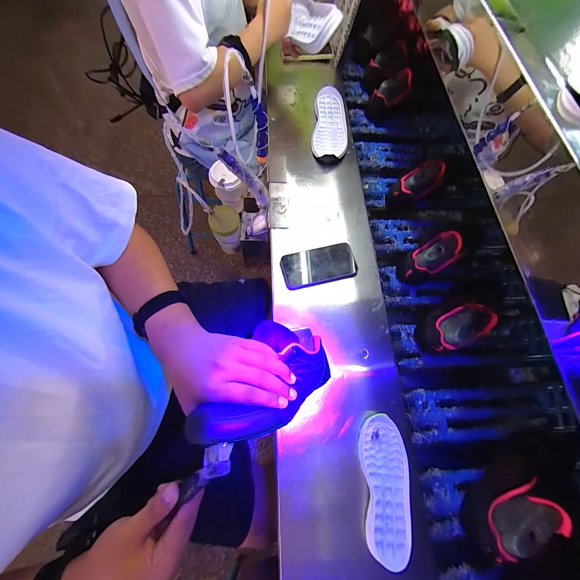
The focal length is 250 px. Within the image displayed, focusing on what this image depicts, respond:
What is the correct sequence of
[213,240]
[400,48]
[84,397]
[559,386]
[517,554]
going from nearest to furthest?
[84,397]
[517,554]
[559,386]
[400,48]
[213,240]

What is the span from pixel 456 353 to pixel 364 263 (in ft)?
0.939

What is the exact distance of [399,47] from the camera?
786 millimetres

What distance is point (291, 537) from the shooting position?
622 mm

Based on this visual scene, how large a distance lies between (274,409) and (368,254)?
0.425 metres

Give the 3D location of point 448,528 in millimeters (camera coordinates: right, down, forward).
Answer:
(284, 425, 441)

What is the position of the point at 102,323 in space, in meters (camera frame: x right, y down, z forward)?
(-0.228, 0.040, 0.300)

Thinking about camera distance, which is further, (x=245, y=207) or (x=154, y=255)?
(x=245, y=207)

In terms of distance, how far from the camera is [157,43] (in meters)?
0.513

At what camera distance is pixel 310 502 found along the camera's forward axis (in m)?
0.667

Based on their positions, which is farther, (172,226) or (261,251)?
(172,226)

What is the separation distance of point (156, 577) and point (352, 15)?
1.262 meters

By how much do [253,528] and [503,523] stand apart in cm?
47.4

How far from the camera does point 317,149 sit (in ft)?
2.234

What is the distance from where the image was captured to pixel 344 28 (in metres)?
0.776

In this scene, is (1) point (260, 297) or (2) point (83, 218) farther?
(1) point (260, 297)

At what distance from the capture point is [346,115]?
2.526ft

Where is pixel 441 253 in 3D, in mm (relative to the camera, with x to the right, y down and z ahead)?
(324, -79, 529)

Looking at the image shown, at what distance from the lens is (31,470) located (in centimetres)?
23.2

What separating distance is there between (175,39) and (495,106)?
2.936 feet

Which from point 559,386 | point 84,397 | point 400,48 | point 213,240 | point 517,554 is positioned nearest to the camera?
point 84,397

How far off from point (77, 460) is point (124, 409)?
0.218 feet

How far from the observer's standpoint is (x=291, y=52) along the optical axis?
2.189 feet
